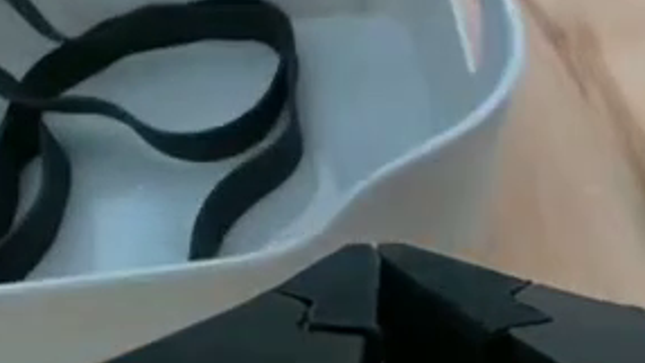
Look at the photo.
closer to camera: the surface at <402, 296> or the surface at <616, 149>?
surface at <402, 296>

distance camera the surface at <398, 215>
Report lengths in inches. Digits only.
5.1

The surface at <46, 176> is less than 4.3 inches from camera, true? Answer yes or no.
no

